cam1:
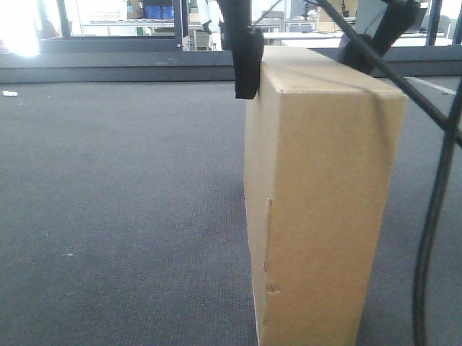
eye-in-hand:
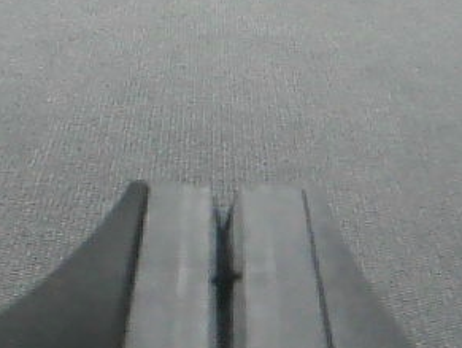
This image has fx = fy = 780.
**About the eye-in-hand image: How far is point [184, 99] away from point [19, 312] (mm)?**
314

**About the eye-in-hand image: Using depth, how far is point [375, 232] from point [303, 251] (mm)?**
223

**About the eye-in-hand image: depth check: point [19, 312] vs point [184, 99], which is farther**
point [184, 99]

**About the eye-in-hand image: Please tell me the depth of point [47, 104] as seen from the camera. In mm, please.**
380

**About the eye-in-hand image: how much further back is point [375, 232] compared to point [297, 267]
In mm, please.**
221

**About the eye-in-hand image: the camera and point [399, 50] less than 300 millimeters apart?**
no

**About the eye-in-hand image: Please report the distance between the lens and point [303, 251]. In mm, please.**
102

